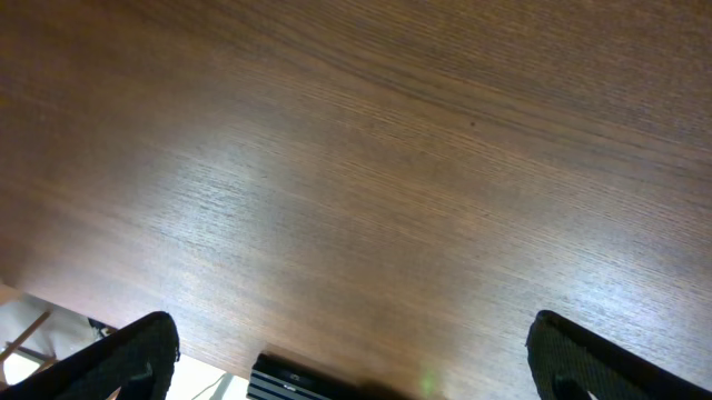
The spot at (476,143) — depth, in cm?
25.0 centimetres
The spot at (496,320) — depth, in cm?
31.5 centimetres
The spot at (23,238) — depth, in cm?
41.4 centimetres
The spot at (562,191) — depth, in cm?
25.2 centimetres
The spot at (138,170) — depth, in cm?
33.0 centimetres
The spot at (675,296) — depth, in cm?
26.8 centimetres
